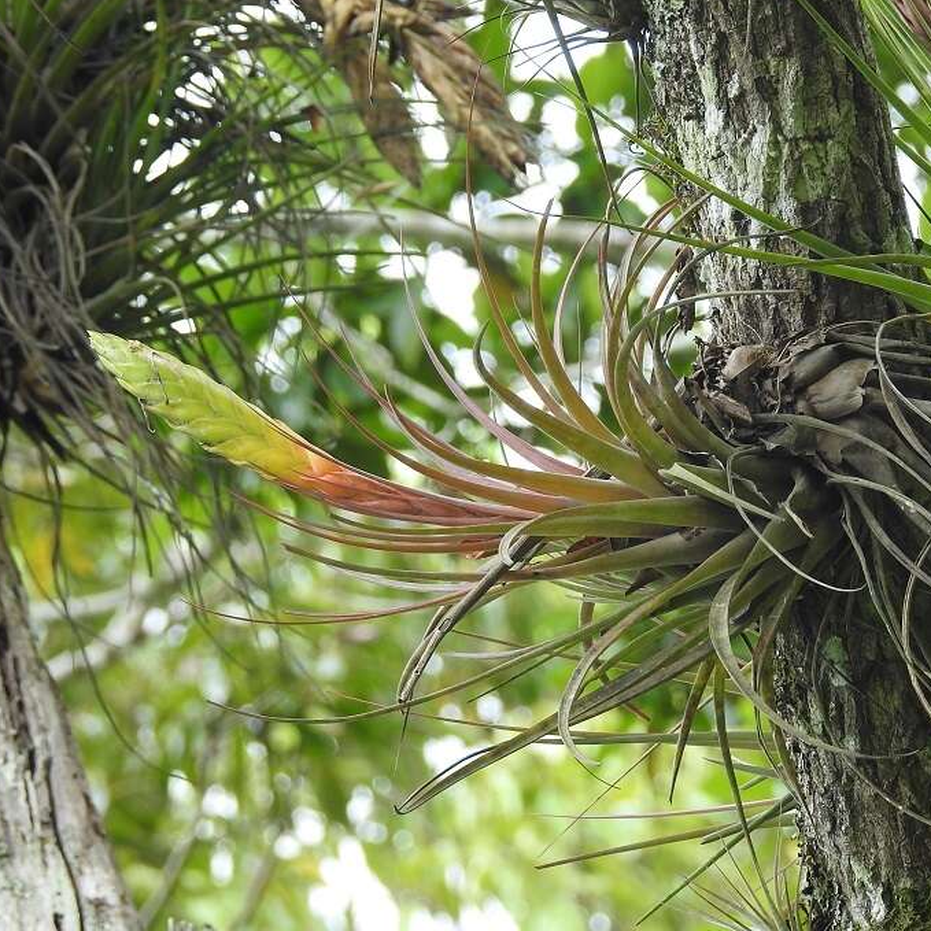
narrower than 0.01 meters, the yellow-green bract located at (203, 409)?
no
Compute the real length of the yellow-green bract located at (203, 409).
Somewhere around 0.120 meters.
